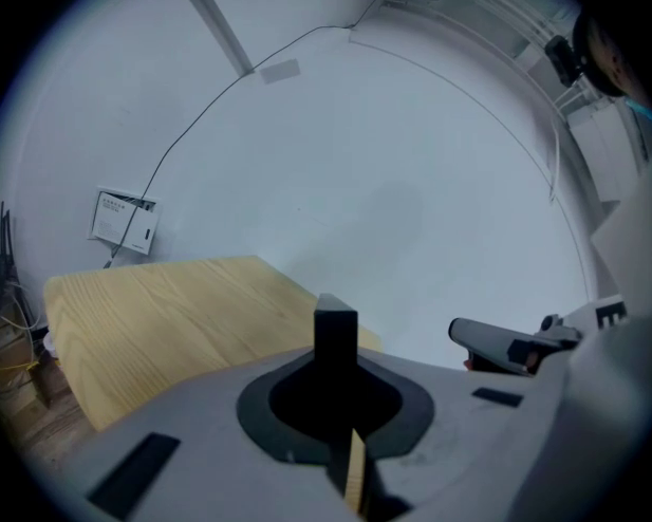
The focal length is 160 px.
point (x=404, y=225) distance from viewpoint: 548 mm.
point (x=261, y=249) ↔ point (x=302, y=118) distance: 587 mm.
point (x=380, y=154) camera range: 535 mm.
est. distance point (x=380, y=154) to point (x=198, y=227): 845 mm.
depth at point (x=264, y=352): 223 mm.
point (x=302, y=118) z distance from camera: 547 mm.
